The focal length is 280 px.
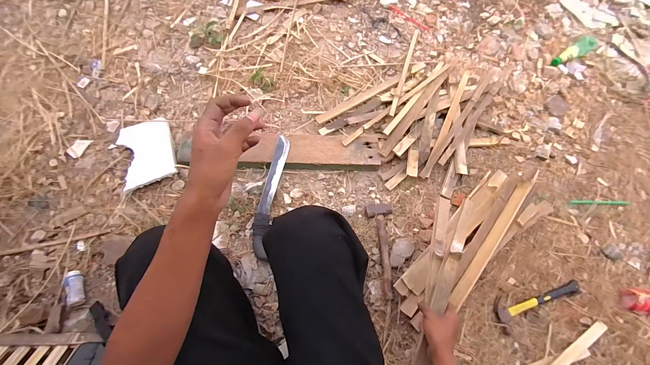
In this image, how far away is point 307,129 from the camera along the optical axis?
1033 millimetres

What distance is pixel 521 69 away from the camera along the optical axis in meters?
1.195

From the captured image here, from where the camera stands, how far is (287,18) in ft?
3.939

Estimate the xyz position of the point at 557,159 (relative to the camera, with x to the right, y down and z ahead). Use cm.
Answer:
(86.7, -8.6, 104.3)

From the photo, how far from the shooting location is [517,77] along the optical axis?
117.6 centimetres

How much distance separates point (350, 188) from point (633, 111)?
4.089ft

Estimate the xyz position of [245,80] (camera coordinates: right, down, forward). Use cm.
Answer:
(-30.9, -39.6, 108.7)

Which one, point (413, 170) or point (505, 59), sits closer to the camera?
point (413, 170)

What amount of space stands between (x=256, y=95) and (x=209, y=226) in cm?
80.8

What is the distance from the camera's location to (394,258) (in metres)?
0.836

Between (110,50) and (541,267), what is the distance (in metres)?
1.792

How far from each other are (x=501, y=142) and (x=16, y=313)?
1.642 metres

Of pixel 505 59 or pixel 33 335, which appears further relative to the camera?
pixel 505 59

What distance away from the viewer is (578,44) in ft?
4.016

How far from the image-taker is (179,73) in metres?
1.121

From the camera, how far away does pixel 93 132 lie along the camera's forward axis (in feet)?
3.345

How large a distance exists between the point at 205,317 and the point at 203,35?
3.791 ft

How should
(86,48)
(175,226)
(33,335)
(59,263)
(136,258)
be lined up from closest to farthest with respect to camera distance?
(175,226)
(136,258)
(33,335)
(59,263)
(86,48)

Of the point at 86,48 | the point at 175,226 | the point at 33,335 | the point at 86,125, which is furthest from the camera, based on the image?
the point at 86,48

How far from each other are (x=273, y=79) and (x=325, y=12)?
1.475ft

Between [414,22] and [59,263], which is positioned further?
[414,22]

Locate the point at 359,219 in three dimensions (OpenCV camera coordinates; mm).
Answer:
(109, 118, 893)

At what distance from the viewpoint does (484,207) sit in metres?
0.846
